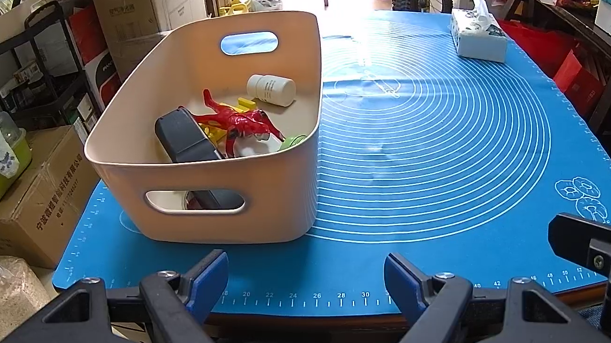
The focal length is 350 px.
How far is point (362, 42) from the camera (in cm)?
61.4
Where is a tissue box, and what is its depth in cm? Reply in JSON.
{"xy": [471, 43], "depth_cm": 53.6}
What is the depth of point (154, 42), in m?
1.043
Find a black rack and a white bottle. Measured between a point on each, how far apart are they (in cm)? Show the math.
Black rack: at (50, 113), depth ≈ 92.0 cm
White bottle: at (277, 90), depth ≈ 44.5 cm
Gap in the image plane ≈ 81.7 cm
Depth gap = 92.0 − 44.5 = 47.5 cm
Distance = √(gap in the image plane² + depth gap²) = √(81.7² + 47.5²) = 94.5 cm
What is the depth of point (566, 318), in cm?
6.2
